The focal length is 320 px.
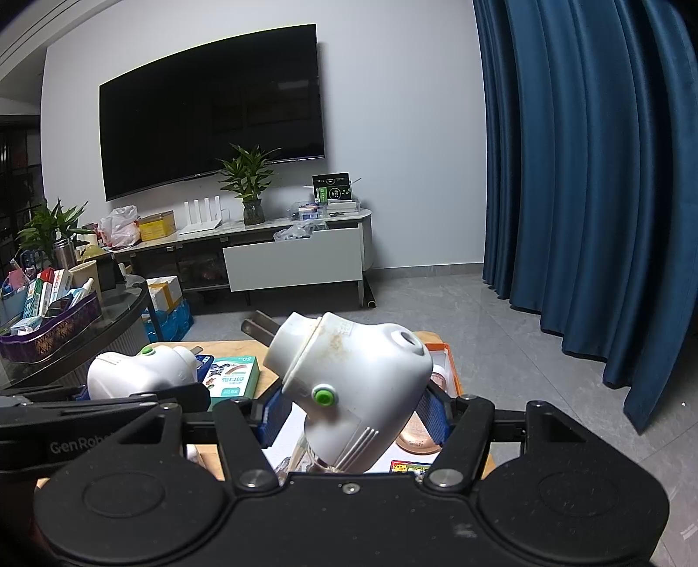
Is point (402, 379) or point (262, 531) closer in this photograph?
point (262, 531)

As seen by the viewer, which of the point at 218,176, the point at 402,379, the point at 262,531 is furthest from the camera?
the point at 218,176

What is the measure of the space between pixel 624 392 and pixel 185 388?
50.04 inches

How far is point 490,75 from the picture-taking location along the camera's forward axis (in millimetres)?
1273

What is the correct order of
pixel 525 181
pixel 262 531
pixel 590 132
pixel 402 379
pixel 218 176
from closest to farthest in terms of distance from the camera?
1. pixel 262 531
2. pixel 402 379
3. pixel 590 132
4. pixel 525 181
5. pixel 218 176

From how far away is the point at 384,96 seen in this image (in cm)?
150.6

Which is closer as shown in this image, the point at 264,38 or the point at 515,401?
the point at 515,401

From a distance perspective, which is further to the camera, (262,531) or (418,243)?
(418,243)

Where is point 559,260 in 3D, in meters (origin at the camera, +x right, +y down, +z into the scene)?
(0.849, -0.187, 1.122)

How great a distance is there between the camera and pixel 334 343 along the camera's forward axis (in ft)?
0.369

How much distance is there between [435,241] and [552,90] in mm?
1124

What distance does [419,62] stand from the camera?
55.46 inches

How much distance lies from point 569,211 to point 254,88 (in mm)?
1651

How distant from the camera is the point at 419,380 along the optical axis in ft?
0.358

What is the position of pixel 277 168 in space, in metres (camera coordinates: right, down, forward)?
(-0.415, -0.775, 1.677)

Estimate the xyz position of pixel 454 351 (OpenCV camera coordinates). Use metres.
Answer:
(0.399, 0.175, 1.215)

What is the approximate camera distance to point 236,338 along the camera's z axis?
141.8cm

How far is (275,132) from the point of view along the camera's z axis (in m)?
1.537

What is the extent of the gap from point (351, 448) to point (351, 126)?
5.910 feet

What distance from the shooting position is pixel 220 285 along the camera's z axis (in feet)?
5.126

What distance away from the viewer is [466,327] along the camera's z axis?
1377mm

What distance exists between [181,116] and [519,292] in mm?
2074

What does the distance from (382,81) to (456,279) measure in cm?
123.9
